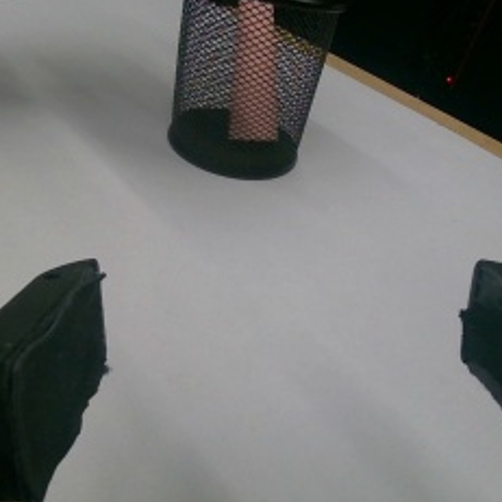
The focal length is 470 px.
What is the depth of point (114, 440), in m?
0.143
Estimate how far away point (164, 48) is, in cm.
42.3
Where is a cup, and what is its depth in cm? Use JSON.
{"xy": [251, 92], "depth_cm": 24.5}
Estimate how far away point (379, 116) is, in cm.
40.1
